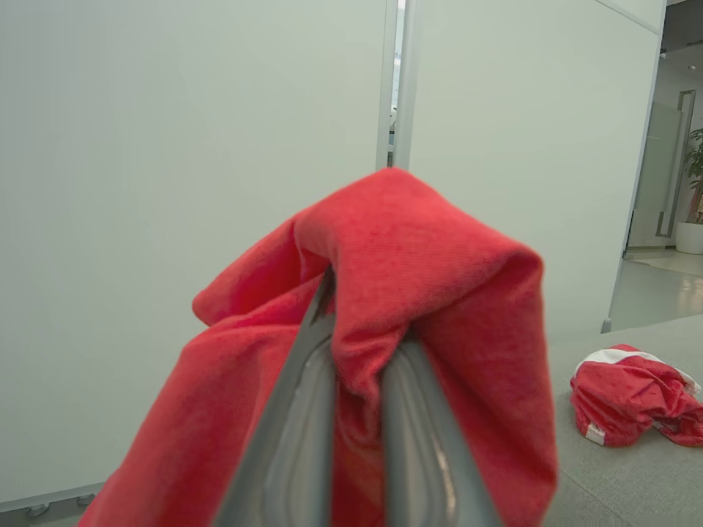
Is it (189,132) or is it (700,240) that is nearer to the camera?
(189,132)

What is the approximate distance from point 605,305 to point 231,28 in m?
1.474

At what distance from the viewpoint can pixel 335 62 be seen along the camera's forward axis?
2.267ft

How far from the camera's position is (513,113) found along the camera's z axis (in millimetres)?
932

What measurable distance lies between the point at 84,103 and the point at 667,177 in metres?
5.332

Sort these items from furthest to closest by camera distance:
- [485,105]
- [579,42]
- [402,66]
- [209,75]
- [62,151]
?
[579,42] → [485,105] → [402,66] → [209,75] → [62,151]

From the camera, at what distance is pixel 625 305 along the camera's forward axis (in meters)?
2.516

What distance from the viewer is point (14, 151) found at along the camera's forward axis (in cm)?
50.5

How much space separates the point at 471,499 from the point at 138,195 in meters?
0.678

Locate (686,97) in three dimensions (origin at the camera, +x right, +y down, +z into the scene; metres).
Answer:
(3.710, -1.832, 3.770)

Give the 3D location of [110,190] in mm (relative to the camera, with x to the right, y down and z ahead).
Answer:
(-397, -121, 575)

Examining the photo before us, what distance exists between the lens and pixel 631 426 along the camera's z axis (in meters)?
0.439

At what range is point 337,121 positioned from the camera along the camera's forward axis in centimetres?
72.1

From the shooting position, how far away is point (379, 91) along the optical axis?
0.749 meters

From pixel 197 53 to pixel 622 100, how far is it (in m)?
1.277

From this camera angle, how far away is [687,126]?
384.9 centimetres

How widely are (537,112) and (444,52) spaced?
13.77 inches

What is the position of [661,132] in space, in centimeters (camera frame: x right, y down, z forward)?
(339.5, -143.7, 378.4)

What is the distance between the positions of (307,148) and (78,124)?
380mm

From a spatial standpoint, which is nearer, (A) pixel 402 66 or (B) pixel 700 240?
(A) pixel 402 66

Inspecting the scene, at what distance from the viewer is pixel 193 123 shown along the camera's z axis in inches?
23.85

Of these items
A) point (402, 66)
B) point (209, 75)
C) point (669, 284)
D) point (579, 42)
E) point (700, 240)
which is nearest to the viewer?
point (209, 75)

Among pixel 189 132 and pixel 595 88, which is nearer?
pixel 189 132
